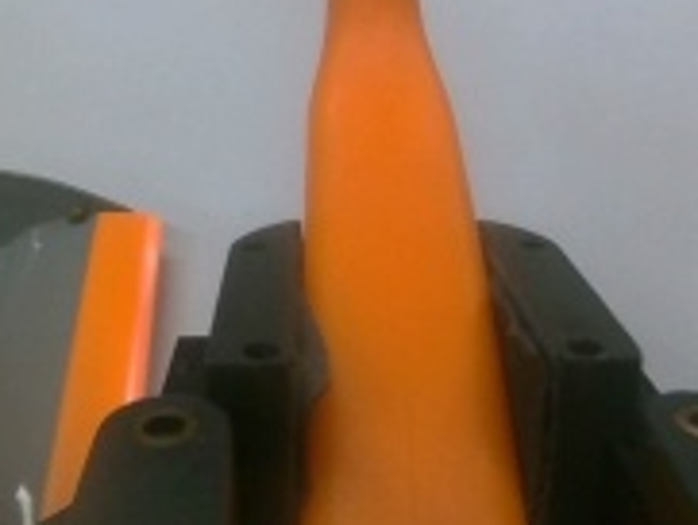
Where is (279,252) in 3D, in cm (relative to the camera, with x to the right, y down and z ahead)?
(-0.9, -0.1, 10.8)

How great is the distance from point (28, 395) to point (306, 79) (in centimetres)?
14.0

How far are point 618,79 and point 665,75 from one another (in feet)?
0.049

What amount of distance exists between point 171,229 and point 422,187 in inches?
5.19

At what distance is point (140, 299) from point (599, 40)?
0.596 ft

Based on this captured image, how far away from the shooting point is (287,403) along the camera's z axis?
0.260 feet

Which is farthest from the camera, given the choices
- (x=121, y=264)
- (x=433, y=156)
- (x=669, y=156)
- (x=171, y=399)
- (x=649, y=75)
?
(x=649, y=75)

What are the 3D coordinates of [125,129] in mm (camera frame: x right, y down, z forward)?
(-73, -43, 267)

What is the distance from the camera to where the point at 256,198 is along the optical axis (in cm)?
24.2

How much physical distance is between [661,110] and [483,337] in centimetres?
19.4

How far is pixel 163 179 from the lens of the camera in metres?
0.249

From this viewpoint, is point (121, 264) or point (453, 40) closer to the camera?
point (121, 264)

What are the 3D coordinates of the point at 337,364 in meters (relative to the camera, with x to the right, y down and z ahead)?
(-0.001, 0.011, 0.092)

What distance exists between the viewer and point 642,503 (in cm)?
7.3

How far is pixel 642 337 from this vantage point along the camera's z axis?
0.667 ft

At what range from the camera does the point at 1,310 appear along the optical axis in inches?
8.38

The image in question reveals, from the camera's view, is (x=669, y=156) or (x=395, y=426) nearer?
(x=395, y=426)

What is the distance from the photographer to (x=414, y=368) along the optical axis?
0.091 meters

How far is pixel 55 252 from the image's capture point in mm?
223

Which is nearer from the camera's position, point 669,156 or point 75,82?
point 669,156

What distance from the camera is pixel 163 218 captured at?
23.8cm

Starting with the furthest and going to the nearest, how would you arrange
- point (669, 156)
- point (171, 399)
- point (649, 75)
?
1. point (649, 75)
2. point (669, 156)
3. point (171, 399)

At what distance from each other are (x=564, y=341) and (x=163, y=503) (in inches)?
1.58
